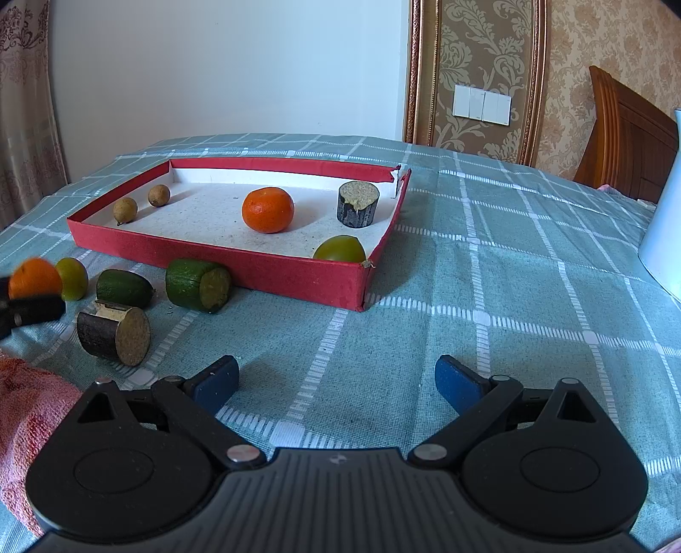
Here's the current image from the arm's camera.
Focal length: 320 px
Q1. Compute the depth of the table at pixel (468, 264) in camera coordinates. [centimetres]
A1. It's about 24 cm away.

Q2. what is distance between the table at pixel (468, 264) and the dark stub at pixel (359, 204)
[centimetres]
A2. 10 cm or so.

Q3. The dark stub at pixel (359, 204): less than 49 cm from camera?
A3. yes

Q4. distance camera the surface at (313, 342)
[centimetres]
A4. 18 cm or so.

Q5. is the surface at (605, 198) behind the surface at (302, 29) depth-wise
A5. no

